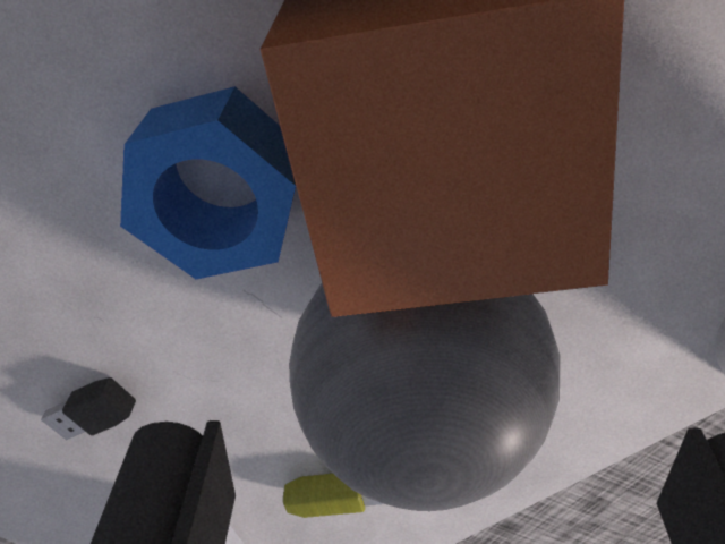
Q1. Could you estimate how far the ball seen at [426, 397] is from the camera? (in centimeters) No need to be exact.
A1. roughly 13 cm

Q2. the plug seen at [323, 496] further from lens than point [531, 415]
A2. yes

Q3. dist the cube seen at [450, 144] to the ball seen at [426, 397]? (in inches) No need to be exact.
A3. roughly 2 in

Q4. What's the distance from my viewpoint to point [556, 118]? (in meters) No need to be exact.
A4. roughly 0.10 m

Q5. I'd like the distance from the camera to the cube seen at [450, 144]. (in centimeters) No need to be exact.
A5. roughly 11 cm

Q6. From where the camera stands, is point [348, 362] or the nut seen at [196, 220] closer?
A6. point [348, 362]

